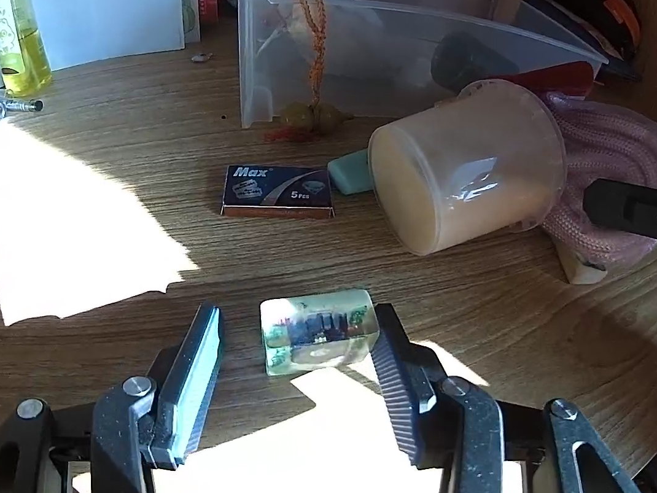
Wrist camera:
Which sits further from the lens, the green eraser at <349, 172> or the tipped cream-filled tub at <463, 166>? Answer: green eraser
Could you tell me how long the blue Max box at <277, 191> is in the real world? Measure in centimeters. Digits only. Answer: 4.8
